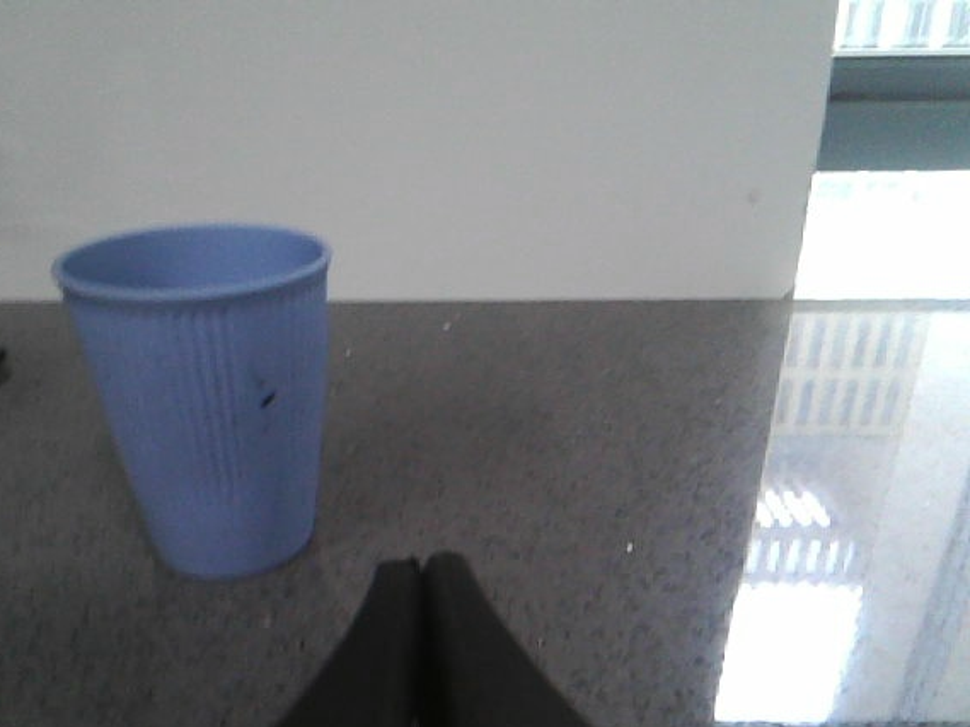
What width must the gripper clear to close on the pale blue ribbed cup? Roughly is fine.

Around 7 cm.

What's the physical length of the pale blue ribbed cup? Roughly is fine.

Around 12 cm.

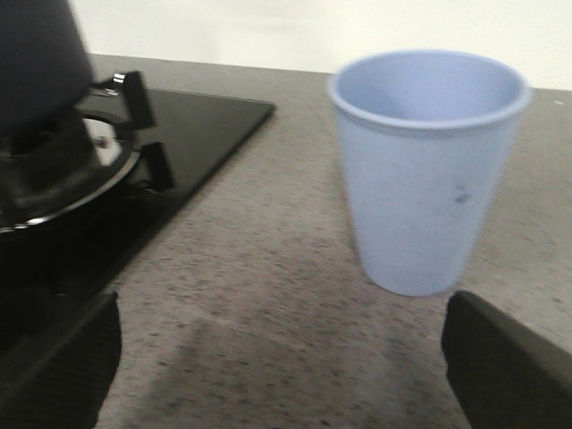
What width must the gripper clear to close on the pale blue cup? Roughly is fine.

Around 7 cm.

What's the physical length of the pale blue cup? Roughly is fine.

Around 11 cm.

